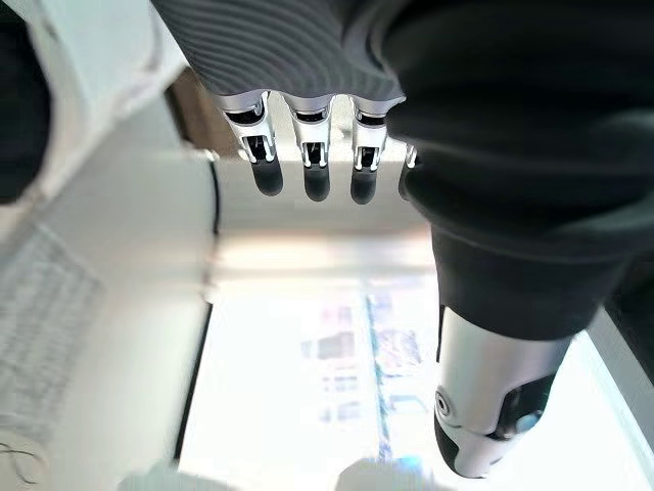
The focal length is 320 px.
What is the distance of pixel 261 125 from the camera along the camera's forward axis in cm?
13.6

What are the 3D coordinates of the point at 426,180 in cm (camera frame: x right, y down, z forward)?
(1.7, -1.6, 6.1)

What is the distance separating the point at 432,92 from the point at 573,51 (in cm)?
1.8

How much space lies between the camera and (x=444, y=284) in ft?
0.216

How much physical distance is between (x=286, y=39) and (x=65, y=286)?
133.2 cm

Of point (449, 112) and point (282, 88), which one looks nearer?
point (449, 112)

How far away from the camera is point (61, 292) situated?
1030 millimetres

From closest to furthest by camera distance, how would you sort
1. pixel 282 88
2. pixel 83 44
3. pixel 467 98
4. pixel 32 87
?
pixel 467 98 → pixel 282 88 → pixel 32 87 → pixel 83 44

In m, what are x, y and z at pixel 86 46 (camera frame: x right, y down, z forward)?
(-0.410, -0.358, 0.510)

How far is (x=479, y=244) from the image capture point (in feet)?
0.175

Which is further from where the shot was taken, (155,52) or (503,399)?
(155,52)

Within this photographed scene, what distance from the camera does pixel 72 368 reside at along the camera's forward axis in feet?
3.508

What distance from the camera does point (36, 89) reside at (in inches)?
14.28

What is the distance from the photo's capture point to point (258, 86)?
0.086m

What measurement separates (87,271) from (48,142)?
37.49 inches

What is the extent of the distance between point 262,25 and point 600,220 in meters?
0.070

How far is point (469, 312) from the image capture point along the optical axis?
0.201ft

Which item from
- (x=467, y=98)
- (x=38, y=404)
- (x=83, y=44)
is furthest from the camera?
(x=38, y=404)

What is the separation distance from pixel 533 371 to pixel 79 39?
723mm

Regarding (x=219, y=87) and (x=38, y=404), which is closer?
(x=219, y=87)

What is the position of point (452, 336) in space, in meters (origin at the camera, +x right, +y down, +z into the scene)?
(0.024, 0.015, 0.068)

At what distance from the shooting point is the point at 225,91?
3.51 inches
